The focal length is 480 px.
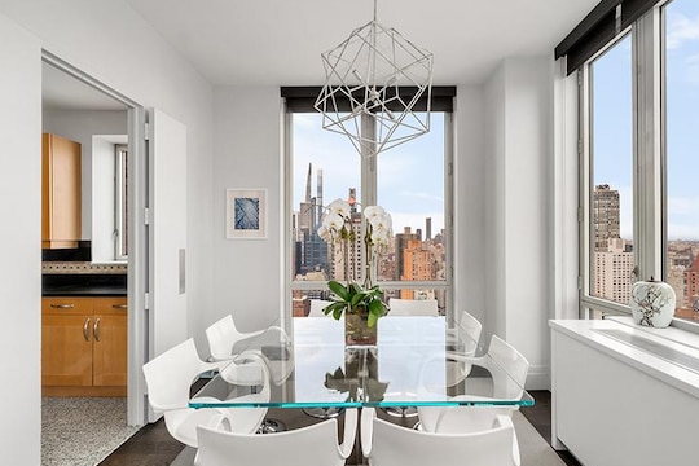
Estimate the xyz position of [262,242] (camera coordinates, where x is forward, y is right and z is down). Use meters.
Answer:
(4.80, -0.85, 0.10)

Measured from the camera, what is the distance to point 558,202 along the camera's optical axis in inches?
151

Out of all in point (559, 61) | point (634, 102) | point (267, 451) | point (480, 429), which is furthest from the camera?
point (559, 61)

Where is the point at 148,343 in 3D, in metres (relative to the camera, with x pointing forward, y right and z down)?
(3.40, -1.39, 0.77)

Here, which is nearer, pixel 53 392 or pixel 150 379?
pixel 150 379

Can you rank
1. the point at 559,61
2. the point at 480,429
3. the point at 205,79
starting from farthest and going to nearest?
the point at 205,79
the point at 559,61
the point at 480,429

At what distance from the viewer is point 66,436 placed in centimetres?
318

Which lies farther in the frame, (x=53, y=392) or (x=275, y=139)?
(x=275, y=139)

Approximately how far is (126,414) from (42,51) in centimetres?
251

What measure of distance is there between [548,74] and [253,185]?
9.39 feet

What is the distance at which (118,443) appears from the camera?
3.08 meters

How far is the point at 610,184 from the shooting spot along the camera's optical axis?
3.28m

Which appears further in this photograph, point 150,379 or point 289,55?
point 289,55

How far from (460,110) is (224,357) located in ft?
10.6

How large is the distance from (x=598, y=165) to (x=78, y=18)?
135 inches

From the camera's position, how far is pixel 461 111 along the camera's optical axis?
4752 millimetres

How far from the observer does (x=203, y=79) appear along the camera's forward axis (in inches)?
181

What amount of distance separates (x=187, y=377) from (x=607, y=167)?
9.88ft

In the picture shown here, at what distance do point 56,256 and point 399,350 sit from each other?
12.1 ft

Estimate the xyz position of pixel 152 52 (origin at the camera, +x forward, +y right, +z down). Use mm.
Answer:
(3537, -1398, -1282)

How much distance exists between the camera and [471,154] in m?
4.71

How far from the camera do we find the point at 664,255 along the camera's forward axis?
2.63 meters

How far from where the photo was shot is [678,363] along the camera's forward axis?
1849mm
